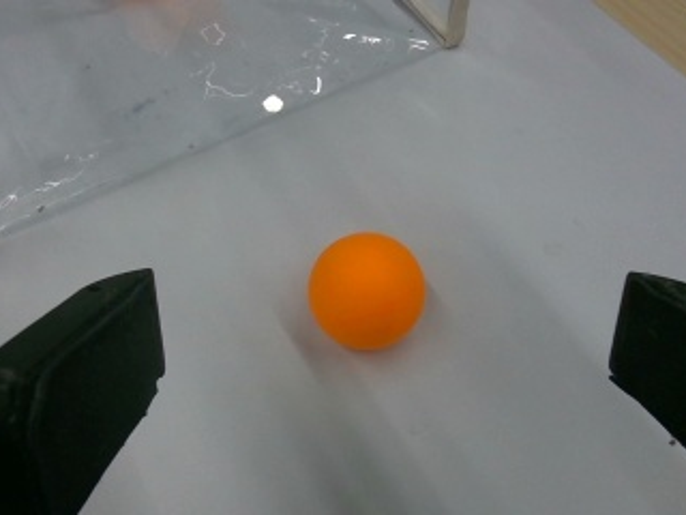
The width across the ball located at (365, 290) works out to 1.5 in.
From the viewpoint of this photo, the ball located at (365, 290) is 5.7 in away.
